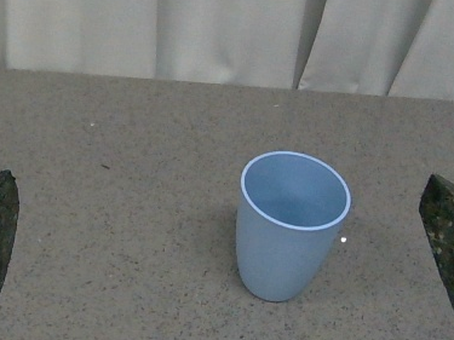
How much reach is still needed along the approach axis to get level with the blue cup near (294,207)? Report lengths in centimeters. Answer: approximately 22.4cm
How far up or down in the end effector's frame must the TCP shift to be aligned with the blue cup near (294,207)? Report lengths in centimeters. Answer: 21.0cm down
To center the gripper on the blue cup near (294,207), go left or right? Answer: right
